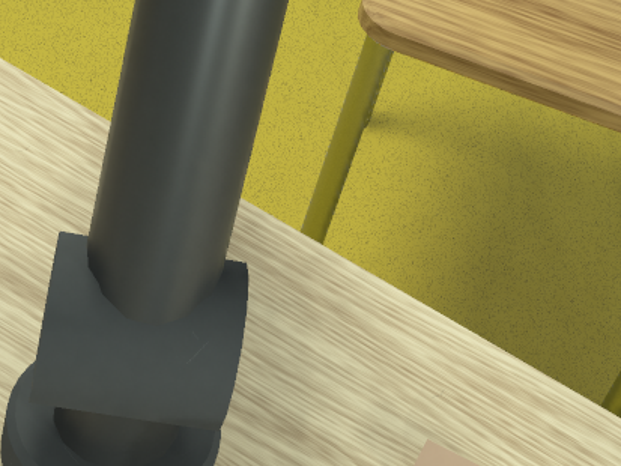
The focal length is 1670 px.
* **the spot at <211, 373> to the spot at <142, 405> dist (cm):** 3.7
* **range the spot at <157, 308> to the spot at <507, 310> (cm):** 127.4
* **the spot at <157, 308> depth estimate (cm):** 76.3
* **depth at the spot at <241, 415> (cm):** 91.9
